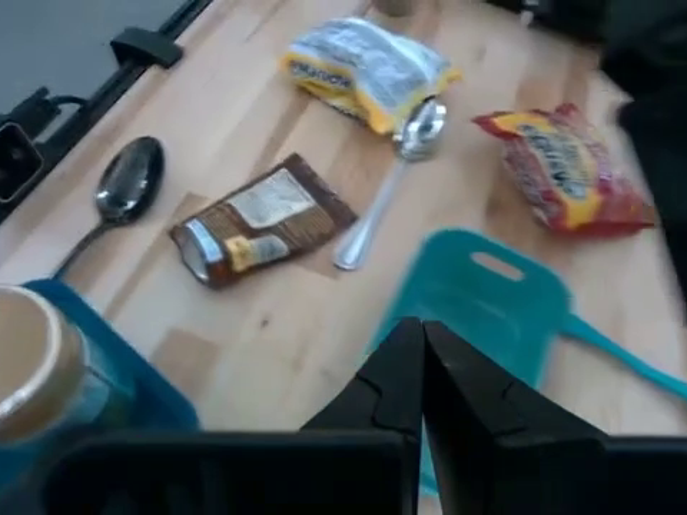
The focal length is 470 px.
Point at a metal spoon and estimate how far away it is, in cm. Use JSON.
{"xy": [415, 138], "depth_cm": 39.7}
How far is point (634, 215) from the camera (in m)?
0.381
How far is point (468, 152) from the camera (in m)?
0.421
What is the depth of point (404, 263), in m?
0.355
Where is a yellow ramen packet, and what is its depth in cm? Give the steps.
Pixel: (361, 66)
Endpoints: (307, 34), (422, 101)
Size in pixels = sqrt((422 - 307)^2 + (101 - 34)^2) = 133 px
Real size ≈ 11.5 cm
Distance = focal length * real size / size in pixels = 470 * 11.5 / 133 = 40.6 cm
